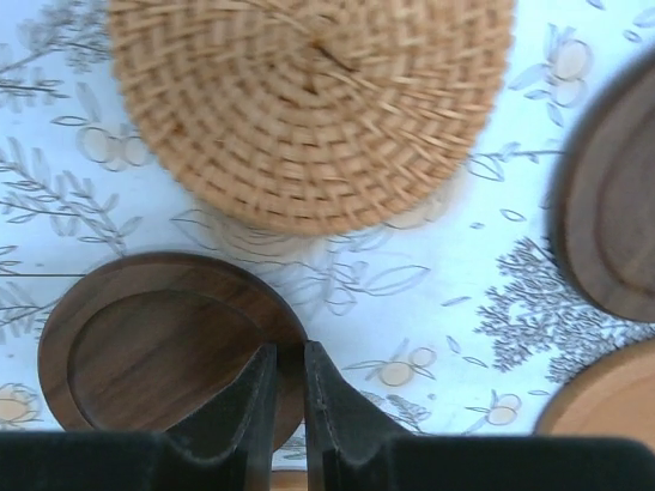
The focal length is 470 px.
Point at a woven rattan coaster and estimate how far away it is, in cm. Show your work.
Position in the image: (313, 116)
Endpoints: (133, 117), (486, 117)
Size in the image = 486 - 133 = 353 px
Real size: about 9.3 cm
Depth = focal length * real size / size in the image = 470 * 9.3 / 353 = 12.4 cm
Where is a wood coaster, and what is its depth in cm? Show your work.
Position in the image: (613, 185)
Endpoints: (614, 86), (614, 314)
Size in the image = 314 - 86 = 228 px
Real size: about 6.9 cm
Depth = focal length * real size / size in the image = 470 * 6.9 / 228 = 14.2 cm
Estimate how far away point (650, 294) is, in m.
0.15
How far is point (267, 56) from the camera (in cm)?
11.6
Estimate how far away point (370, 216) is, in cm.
13.4
